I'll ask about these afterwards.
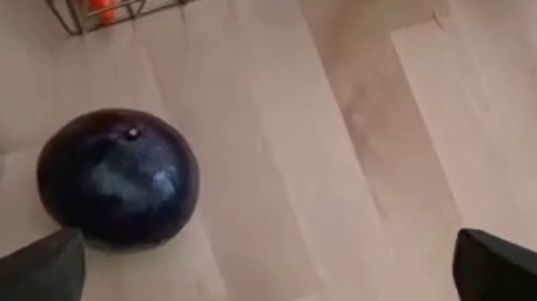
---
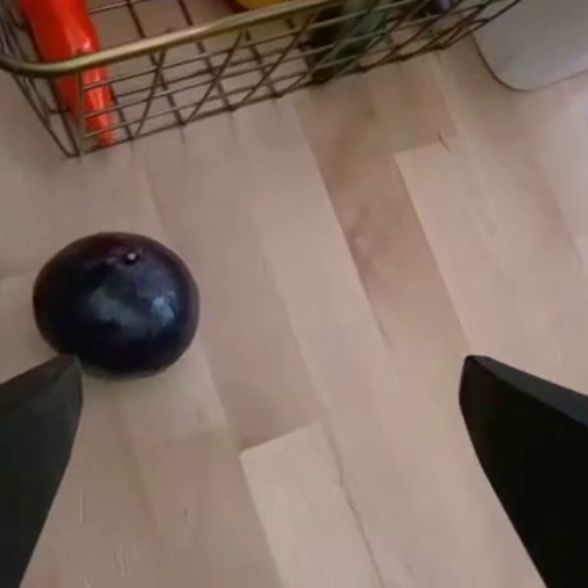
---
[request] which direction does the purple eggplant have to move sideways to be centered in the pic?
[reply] right
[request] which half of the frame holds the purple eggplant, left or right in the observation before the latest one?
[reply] left
